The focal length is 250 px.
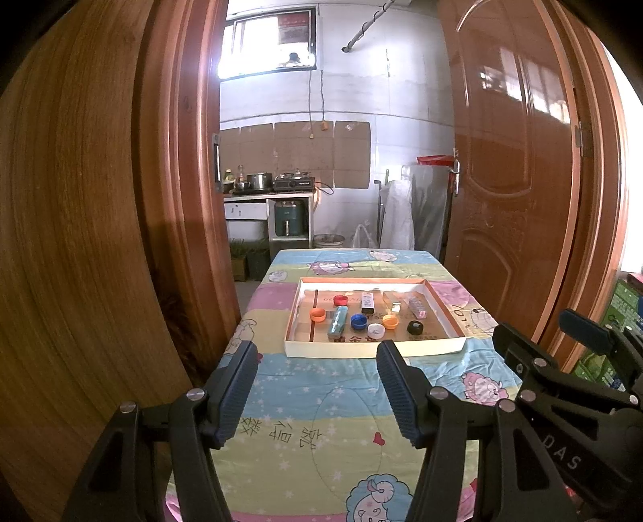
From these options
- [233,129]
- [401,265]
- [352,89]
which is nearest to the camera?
[401,265]

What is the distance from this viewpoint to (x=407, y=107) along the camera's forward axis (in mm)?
1819

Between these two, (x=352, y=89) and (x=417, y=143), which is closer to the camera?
(x=352, y=89)

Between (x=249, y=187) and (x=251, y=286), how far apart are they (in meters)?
0.820

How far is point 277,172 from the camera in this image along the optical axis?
7.012ft

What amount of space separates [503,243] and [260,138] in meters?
2.156

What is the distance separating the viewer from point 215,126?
31.7 cm

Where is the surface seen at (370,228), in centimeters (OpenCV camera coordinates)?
(49.2, -49.4, 228.0)

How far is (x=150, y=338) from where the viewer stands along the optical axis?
217 mm

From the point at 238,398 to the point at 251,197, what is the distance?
1.838 m

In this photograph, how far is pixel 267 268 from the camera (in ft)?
6.960

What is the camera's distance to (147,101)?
19.0cm

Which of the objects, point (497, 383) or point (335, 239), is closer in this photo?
point (497, 383)

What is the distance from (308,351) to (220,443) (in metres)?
0.309

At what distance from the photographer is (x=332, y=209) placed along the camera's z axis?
223.5cm

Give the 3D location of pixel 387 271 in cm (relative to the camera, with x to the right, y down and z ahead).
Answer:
(19.2, -2.6, 67.4)

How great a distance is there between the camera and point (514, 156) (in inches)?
22.00

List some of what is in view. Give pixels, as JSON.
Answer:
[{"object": "tray", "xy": [373, 348]}]
